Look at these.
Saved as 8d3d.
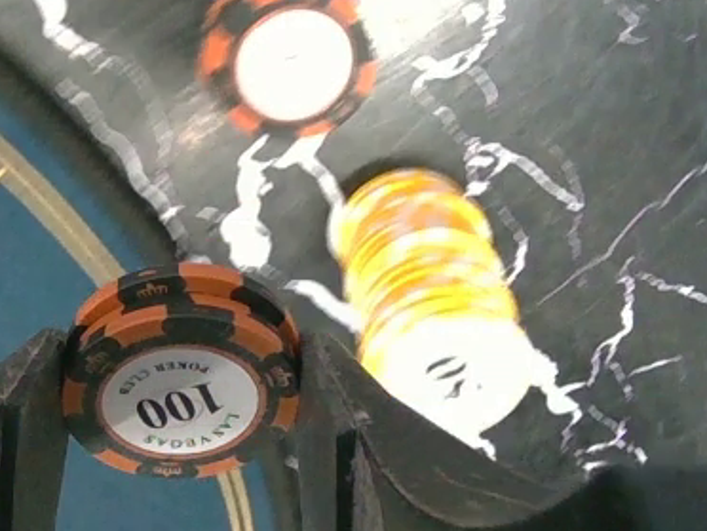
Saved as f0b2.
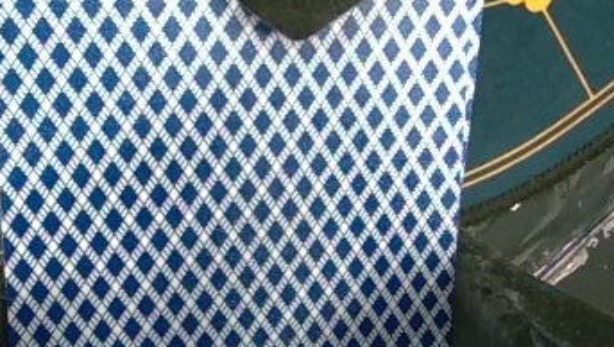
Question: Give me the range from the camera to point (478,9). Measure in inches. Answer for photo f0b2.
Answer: 4.1 inches

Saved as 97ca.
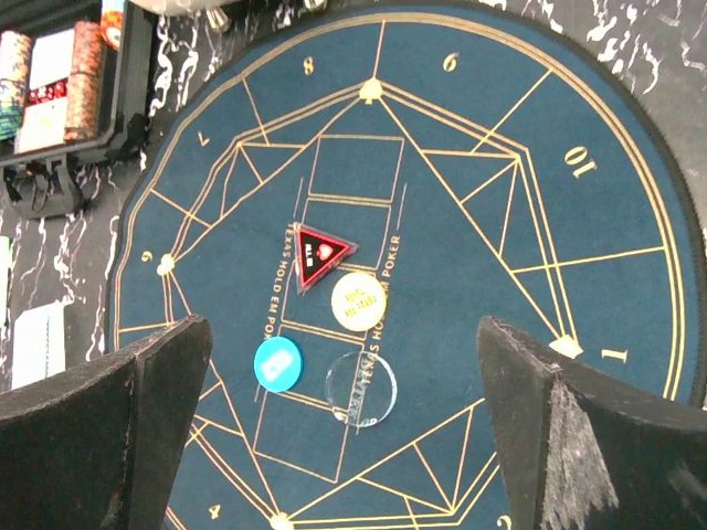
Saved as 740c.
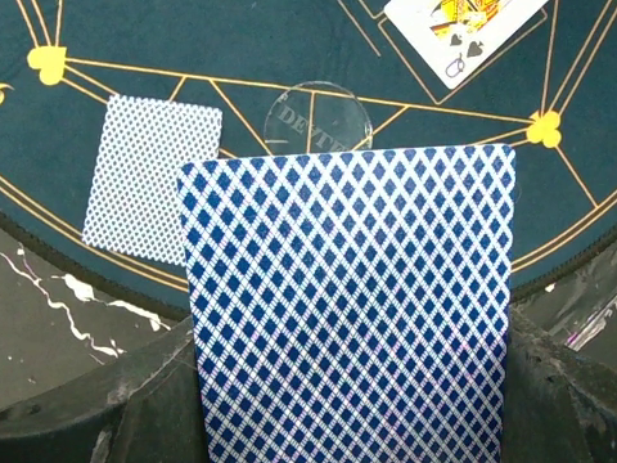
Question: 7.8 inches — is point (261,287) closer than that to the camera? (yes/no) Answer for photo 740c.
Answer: yes

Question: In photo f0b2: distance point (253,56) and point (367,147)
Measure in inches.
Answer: 0.8 inches

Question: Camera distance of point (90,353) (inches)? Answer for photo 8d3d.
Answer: 4.8 inches

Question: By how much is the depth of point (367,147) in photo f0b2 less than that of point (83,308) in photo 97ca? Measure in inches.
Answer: 18.9 inches

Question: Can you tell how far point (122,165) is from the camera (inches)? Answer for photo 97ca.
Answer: 23.4 inches

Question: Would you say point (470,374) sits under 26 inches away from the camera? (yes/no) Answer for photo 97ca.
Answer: yes

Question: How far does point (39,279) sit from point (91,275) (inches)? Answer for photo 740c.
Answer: 1.3 inches

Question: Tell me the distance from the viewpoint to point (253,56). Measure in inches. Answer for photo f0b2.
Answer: 3.8 inches

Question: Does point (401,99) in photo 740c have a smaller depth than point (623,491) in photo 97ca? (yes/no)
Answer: no

